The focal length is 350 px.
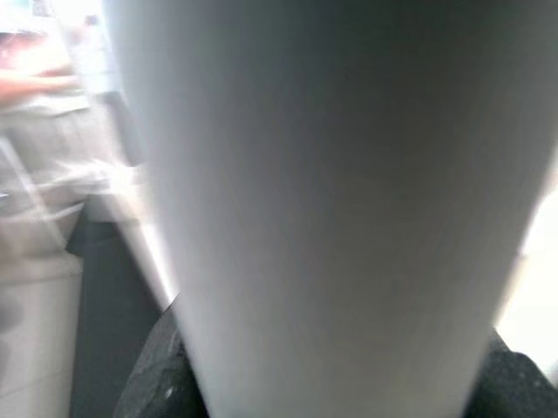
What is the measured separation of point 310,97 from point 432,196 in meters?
0.020

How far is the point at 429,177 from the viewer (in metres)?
0.044

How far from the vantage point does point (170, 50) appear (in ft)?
0.143

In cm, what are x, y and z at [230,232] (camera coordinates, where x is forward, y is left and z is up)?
(5.3, 0.7, -0.4)

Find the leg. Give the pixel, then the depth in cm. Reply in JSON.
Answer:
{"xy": [314, 192], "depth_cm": 4.7}

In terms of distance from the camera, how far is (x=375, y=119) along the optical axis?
4.2 cm

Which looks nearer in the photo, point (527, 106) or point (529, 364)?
point (527, 106)

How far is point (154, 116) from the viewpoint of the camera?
5.0cm

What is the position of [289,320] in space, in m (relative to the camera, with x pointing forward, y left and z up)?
(0.057, -0.002, -0.019)

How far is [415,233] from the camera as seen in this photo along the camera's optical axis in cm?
4.7

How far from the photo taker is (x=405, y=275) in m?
0.050

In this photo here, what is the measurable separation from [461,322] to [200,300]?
44mm

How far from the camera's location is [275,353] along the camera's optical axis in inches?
2.39

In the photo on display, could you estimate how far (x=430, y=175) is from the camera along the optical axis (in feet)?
0.144

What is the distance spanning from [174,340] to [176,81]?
4.7cm
